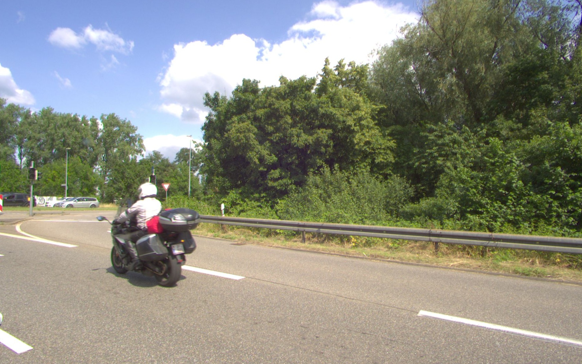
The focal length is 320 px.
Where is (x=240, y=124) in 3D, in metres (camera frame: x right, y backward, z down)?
(-3.77, -23.85, -4.12)

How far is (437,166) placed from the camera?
67.8 ft

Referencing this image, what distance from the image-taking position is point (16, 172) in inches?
2837

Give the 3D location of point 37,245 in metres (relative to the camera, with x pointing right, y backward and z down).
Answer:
(-7.16, -8.89, 1.73)

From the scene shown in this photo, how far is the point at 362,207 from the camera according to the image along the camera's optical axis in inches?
669

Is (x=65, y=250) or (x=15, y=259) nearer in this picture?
(x=15, y=259)

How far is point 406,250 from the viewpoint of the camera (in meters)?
8.96

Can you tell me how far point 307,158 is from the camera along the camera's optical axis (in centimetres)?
2304

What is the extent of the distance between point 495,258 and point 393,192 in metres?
11.5

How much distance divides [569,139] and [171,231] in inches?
466

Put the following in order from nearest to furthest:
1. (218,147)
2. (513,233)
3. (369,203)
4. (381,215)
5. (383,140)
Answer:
(513,233), (381,215), (369,203), (383,140), (218,147)

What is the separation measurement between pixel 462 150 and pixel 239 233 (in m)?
13.0

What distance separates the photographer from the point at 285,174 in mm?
22119

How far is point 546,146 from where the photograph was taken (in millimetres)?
11289

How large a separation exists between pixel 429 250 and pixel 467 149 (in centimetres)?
1130

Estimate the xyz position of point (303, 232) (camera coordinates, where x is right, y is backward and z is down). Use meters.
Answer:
(0.40, -10.38, 1.57)

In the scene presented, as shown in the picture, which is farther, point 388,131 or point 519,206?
point 388,131

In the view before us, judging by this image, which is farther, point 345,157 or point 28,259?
point 345,157

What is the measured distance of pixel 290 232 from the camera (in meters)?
11.8

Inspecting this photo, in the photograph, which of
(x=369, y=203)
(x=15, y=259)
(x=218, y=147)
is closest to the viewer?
(x=15, y=259)

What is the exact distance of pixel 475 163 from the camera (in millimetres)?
18055

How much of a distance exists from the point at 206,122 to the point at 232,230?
20281mm

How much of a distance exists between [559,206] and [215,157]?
92.0 ft
